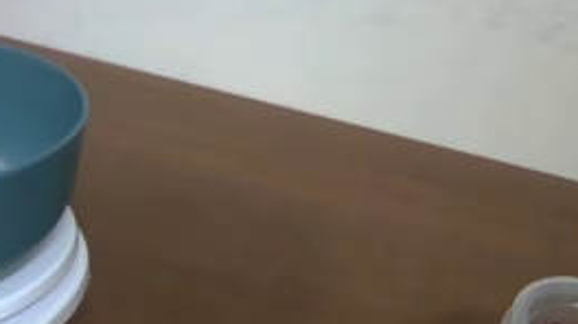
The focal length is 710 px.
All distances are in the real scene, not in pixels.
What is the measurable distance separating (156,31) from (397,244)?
31.0 centimetres

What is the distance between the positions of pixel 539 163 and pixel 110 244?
1.198 ft

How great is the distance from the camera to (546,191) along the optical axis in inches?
22.45

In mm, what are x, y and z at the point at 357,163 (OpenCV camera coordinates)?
(57, 1, 569)

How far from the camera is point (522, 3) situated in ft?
1.811

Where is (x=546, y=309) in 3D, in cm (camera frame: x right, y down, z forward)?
(11.7, 6.7, 30.6)

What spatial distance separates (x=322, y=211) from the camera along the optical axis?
494mm

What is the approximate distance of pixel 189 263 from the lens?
42.3cm

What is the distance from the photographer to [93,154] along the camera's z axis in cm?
52.6

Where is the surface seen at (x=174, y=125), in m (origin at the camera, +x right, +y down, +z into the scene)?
(-0.086, -0.027, 0.583)

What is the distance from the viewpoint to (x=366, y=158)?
1.899 feet

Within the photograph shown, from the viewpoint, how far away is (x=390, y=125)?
62.6 cm

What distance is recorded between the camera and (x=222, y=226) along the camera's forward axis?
0.461 metres

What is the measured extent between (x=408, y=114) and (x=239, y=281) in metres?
0.266

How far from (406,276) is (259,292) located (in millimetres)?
93

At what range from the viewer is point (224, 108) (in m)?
0.628

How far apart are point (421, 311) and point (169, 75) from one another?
358mm

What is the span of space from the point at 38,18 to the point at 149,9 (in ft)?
0.351
